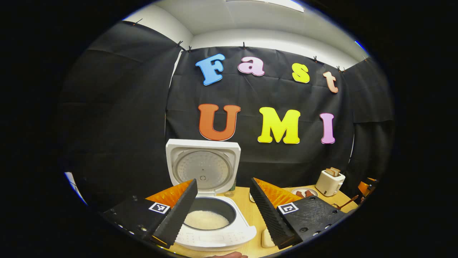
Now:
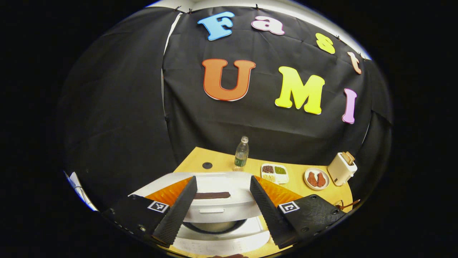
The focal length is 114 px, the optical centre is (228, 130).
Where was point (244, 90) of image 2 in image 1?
[232, 131]
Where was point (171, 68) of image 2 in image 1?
[172, 109]
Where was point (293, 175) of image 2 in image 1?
hidden
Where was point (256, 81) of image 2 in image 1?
[241, 123]
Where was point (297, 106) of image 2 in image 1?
[277, 140]
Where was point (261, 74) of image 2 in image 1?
[245, 116]
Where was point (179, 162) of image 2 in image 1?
hidden
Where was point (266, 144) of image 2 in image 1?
[253, 175]
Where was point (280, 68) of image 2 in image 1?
[260, 109]
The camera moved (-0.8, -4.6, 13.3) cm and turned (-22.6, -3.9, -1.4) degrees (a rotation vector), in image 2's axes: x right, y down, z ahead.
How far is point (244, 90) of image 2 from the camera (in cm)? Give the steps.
In image 1: (232, 131)
Lens distortion: too large to triangulate
Estimated depth ≈ 59.9 cm
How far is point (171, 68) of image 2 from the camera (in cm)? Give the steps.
In image 1: (172, 109)
Lens distortion: too large to triangulate
Estimated depth ≈ 55.6 cm
